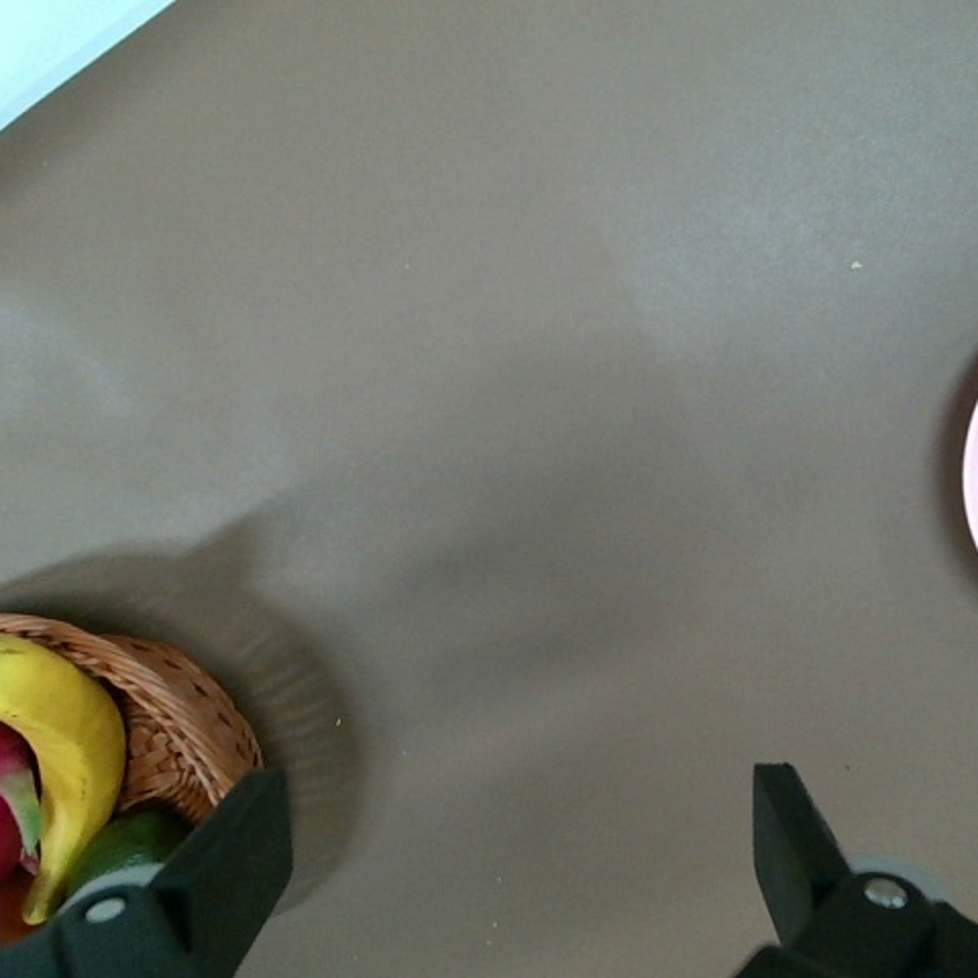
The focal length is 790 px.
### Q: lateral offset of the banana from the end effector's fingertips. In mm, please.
241 mm to the left

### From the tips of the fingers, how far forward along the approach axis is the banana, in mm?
183 mm

